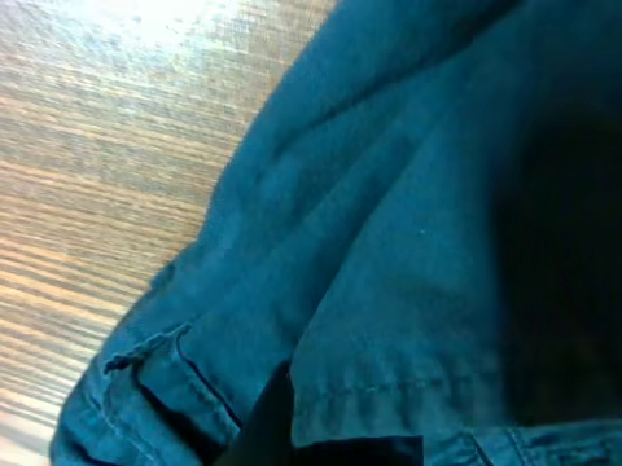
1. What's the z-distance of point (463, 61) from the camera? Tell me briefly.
Point (463, 61) sits about 109 mm away.
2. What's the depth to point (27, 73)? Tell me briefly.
Approximately 122 mm.
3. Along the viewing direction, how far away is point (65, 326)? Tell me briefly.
Maybe 169 mm.
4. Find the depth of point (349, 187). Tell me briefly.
Around 120 mm.
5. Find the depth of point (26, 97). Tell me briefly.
It's about 125 mm away.
